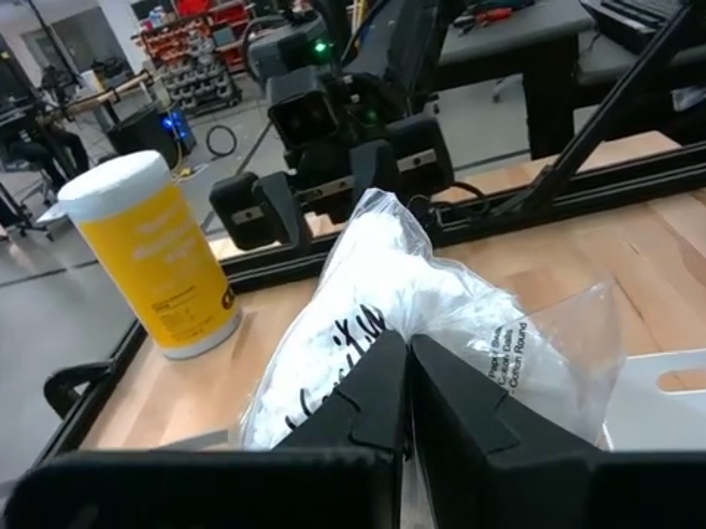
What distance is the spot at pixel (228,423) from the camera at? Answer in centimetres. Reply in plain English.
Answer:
The distance from the camera to the spot at pixel (228,423) is 44 cm.
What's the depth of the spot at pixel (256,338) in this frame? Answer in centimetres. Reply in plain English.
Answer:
The estimated depth of the spot at pixel (256,338) from the camera is 54 cm.
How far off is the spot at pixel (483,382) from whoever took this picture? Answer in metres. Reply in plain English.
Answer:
The distance from the camera to the spot at pixel (483,382) is 0.08 m.
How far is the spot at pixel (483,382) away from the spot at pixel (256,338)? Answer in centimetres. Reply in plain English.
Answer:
Straight-line distance, the spot at pixel (483,382) to the spot at pixel (256,338): 48 cm.
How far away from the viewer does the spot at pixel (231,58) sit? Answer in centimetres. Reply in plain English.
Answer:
Along the camera's viewing axis, the spot at pixel (231,58) is 525 cm out.
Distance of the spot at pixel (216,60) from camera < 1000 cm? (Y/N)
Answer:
Y
